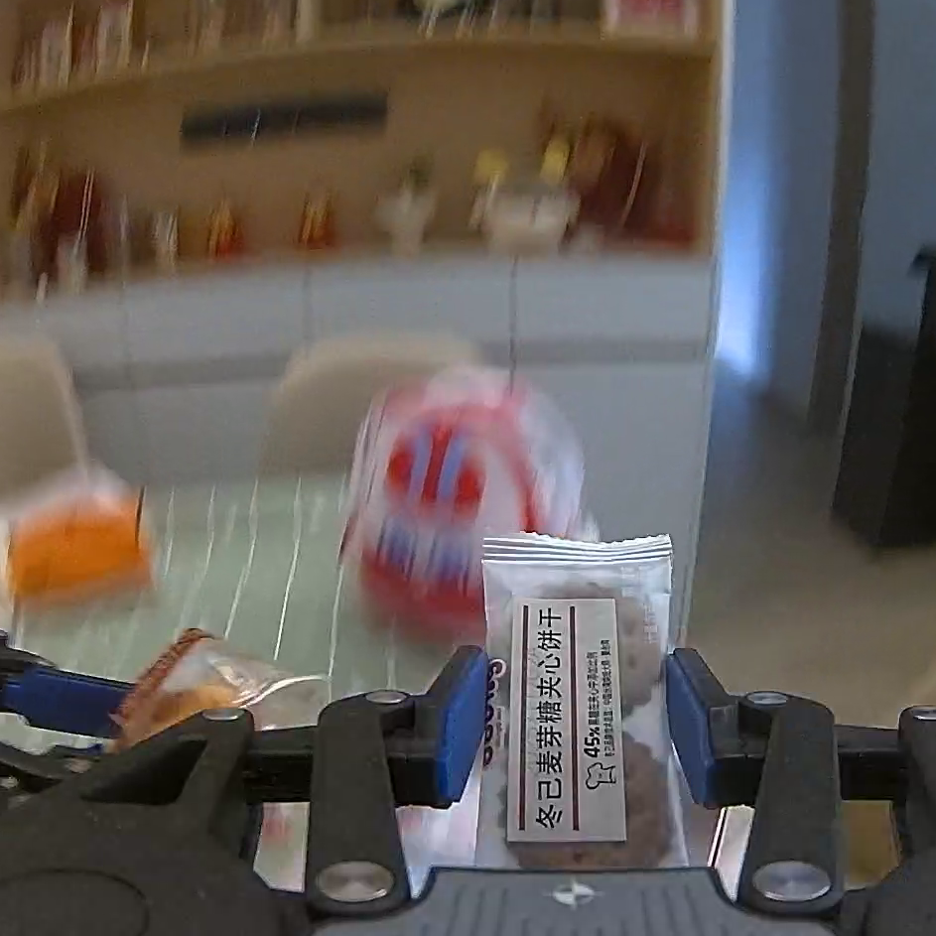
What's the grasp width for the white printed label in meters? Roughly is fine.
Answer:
0.02 m
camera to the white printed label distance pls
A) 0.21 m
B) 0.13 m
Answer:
B)
